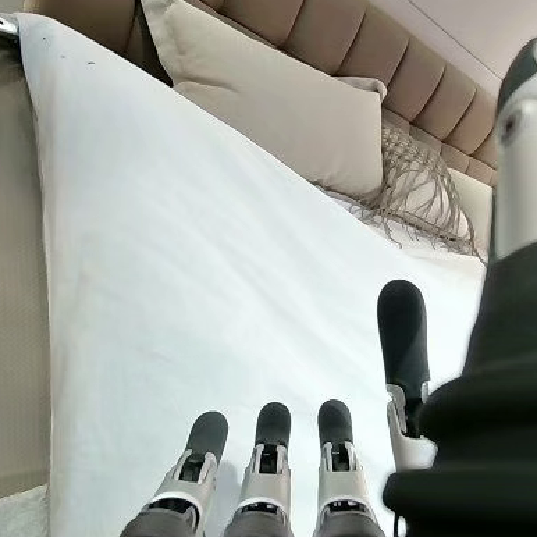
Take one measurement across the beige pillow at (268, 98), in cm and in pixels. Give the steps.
True size ≈ 58.4 cm
Edge pixels: (155, 42), (380, 155)
Apparent size = sqrt((380 - 155)^2 + (155 - 42)^2) = 252 px
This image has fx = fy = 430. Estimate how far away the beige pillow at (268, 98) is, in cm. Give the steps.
Depth = focal length * true size / apparent size = 430 * 58.4 / 252 = 99.7 cm
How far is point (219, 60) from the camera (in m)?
0.900
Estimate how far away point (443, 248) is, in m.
1.200
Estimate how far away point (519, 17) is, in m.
1.481
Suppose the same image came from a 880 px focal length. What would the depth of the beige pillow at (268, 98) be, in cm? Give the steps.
Depth = focal length * true size / apparent size = 880 * 58.4 / 252 = 203.9 cm
